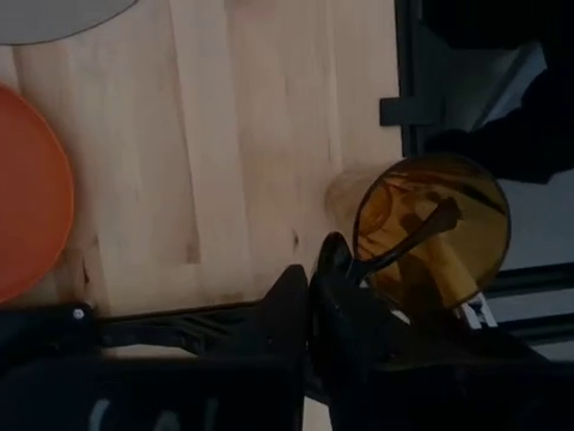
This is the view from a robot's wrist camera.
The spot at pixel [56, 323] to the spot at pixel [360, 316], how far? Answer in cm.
34.1 cm

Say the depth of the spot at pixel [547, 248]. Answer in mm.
413 mm

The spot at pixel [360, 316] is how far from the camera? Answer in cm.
7.4 cm

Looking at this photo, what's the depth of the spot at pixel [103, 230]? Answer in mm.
343 mm

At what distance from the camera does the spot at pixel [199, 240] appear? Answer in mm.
357 mm

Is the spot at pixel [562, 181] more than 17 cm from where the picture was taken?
yes

